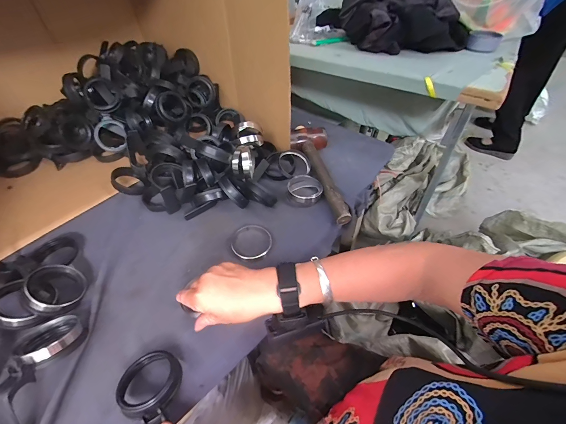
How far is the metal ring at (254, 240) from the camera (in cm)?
47.9
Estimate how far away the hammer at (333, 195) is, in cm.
59.7
